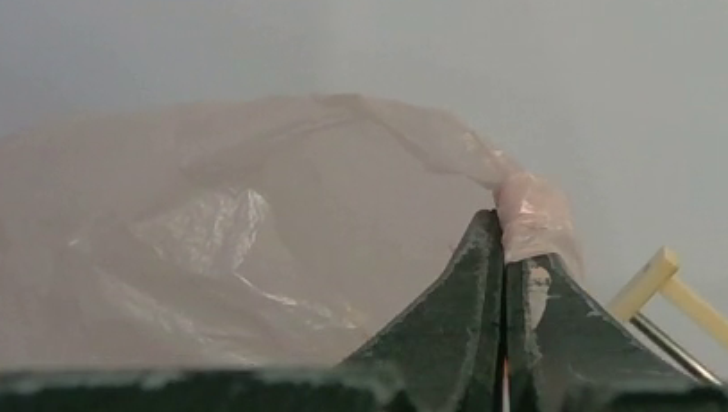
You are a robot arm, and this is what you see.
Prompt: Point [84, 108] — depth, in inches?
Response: Approximately 26.0 inches.

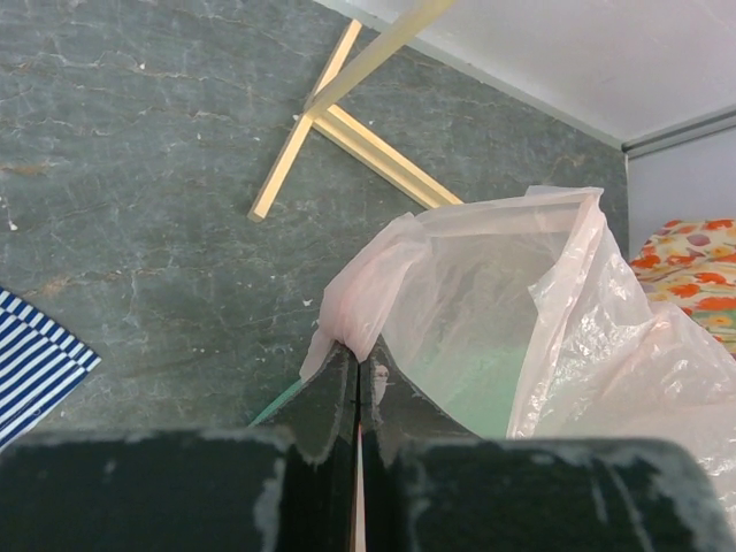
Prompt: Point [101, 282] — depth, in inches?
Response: Approximately 16.8 inches.

